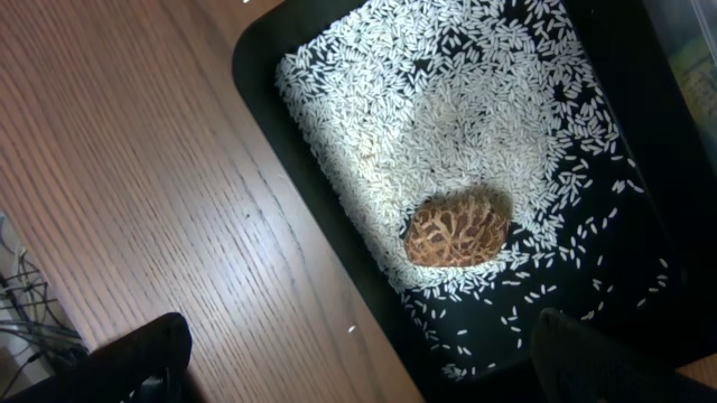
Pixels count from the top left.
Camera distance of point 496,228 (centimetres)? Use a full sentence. Seen from the camera, point 496,228 lies at a depth of 21.0cm.
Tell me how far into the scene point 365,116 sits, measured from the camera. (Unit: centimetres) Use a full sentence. In this image, the depth of point 365,116 is roughly 22.1cm.
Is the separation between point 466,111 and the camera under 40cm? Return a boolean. true
